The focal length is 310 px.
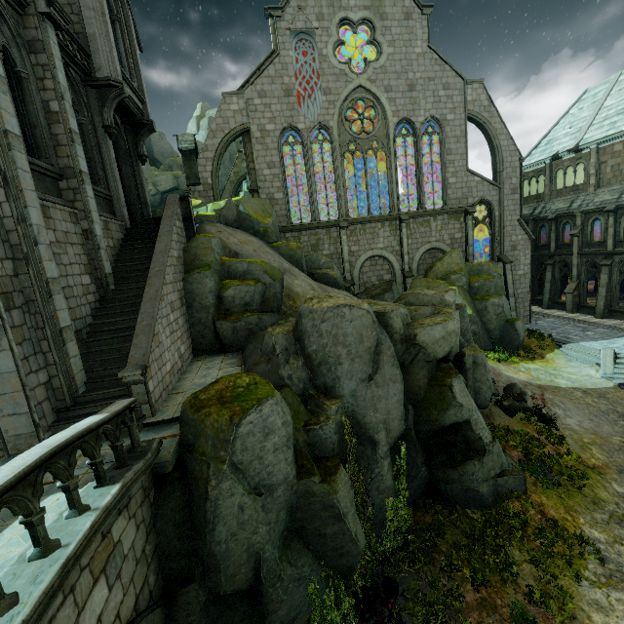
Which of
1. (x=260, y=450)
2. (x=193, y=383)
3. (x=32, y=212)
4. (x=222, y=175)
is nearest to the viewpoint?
(x=260, y=450)

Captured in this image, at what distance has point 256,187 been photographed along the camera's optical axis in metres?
22.8

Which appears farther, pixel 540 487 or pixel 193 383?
pixel 540 487

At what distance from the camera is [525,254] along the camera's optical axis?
2714 centimetres

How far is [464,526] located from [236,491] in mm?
8615

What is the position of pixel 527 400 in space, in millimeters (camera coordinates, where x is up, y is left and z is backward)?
(-4386, -10734, -15508)

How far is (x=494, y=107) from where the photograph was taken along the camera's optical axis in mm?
24625

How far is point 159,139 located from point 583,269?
192 ft

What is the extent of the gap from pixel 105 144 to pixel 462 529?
2026 cm

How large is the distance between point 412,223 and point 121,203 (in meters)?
20.0

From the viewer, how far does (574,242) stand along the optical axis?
2773 centimetres

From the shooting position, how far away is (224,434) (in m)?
6.59

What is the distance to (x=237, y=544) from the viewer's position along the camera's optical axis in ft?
21.1

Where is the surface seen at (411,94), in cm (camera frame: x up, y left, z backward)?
(1644, -754, -2353)

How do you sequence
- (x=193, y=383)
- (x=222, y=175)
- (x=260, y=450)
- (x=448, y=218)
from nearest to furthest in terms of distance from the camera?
(x=260, y=450), (x=193, y=383), (x=448, y=218), (x=222, y=175)

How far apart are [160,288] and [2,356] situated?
13.5ft

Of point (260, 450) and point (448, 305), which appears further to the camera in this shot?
point (448, 305)

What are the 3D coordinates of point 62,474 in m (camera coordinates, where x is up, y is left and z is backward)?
(-2.21, 3.39, -4.25)

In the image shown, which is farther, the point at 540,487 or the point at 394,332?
the point at 540,487

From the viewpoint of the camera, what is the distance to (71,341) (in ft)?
27.4

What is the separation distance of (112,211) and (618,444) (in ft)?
80.7

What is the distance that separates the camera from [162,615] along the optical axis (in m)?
5.84

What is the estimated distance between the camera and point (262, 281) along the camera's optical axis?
14883mm
